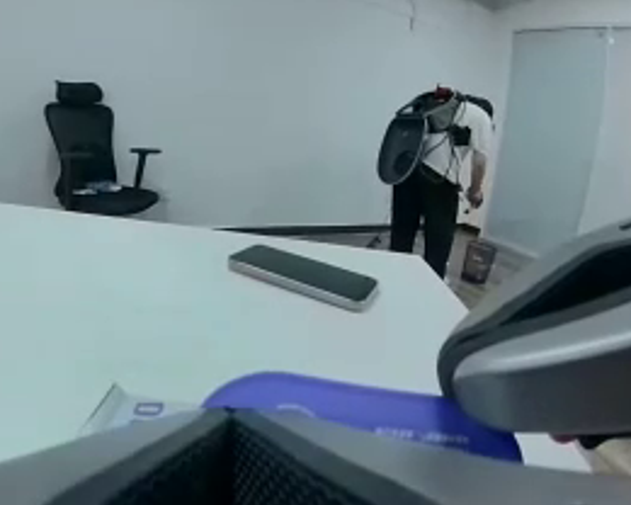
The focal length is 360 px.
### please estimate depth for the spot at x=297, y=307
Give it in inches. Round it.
14in from the camera.

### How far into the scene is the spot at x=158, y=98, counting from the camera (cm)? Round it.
I'd say 230cm.

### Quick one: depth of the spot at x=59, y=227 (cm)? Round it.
About 44cm.

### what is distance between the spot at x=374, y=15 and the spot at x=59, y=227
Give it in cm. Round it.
346cm

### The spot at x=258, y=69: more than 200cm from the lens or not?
yes

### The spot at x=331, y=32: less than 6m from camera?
yes

